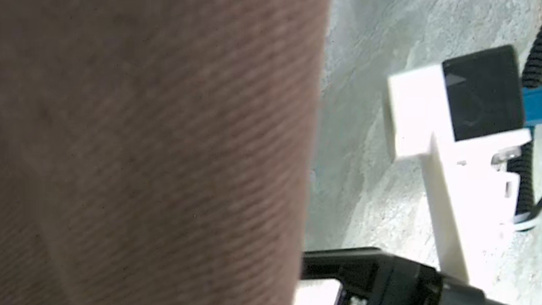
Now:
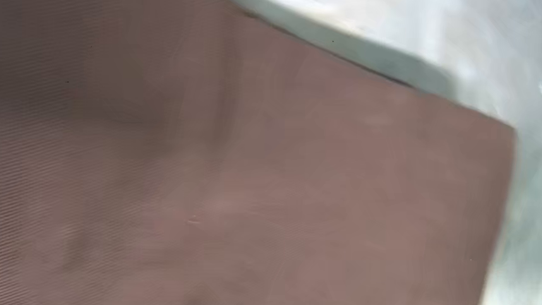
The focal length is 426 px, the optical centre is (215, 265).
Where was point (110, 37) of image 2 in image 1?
out of view
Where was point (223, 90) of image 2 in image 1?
out of view
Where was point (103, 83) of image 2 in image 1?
out of view
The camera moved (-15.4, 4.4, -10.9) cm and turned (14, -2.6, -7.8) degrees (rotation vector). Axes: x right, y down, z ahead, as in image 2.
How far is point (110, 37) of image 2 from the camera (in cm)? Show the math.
Same point in image 1: out of view, so can't triangulate
Depth ≈ 18.2 cm
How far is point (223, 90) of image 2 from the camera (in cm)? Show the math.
Same point in image 1: out of view, so can't triangulate
Depth ≈ 20.1 cm
